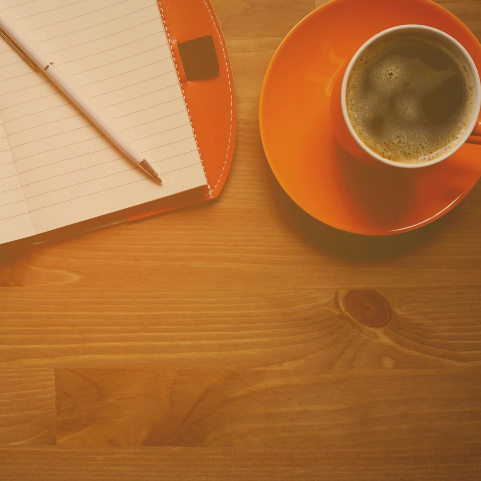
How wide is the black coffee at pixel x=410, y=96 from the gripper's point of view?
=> 7.2cm
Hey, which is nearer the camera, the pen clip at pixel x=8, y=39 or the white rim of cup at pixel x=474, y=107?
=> the white rim of cup
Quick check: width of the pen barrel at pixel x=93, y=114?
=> 0.8cm
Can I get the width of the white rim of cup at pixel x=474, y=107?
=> 7.4cm
